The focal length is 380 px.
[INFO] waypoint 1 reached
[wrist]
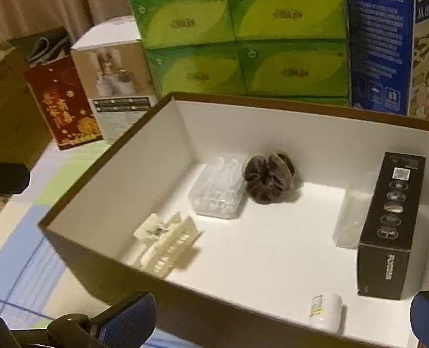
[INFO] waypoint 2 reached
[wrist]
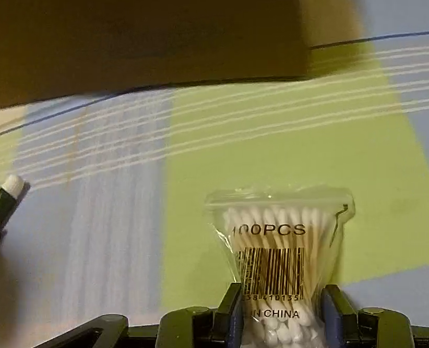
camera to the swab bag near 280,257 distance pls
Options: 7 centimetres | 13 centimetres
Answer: 13 centimetres
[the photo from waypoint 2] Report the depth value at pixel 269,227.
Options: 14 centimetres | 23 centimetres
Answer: 14 centimetres
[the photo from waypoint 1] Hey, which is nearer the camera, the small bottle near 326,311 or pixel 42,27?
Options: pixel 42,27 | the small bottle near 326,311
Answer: the small bottle near 326,311
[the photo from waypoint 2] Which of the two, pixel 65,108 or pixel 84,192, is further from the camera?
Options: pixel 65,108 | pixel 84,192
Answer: pixel 65,108
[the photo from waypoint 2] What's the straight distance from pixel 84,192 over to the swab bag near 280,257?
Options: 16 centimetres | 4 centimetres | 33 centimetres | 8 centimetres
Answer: 16 centimetres
